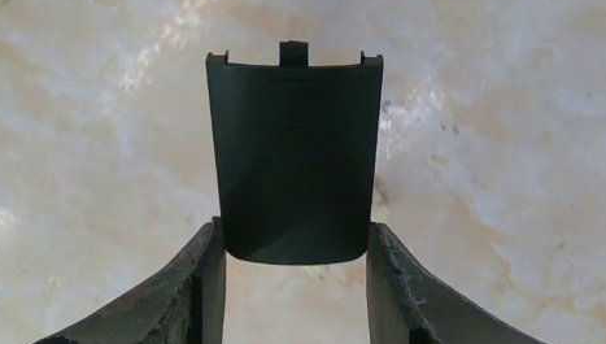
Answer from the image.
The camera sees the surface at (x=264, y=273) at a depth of 0.234 m.
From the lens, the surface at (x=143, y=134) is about 0.210 m away.
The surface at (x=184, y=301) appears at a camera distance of 0.094 m.
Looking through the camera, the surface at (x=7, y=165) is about 0.216 m away.
